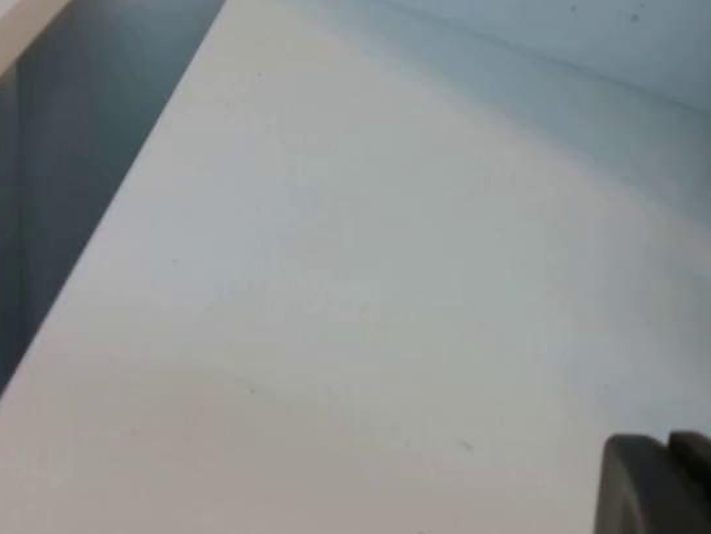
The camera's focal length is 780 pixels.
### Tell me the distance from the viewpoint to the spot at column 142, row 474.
Approx. 25.0cm

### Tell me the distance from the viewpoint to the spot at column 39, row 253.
Approx. 75.6cm

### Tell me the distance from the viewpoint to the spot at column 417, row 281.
Approx. 36.0cm

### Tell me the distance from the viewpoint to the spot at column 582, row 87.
Approx. 57.1cm

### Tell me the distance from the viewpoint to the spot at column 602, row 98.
Approx. 56.9cm

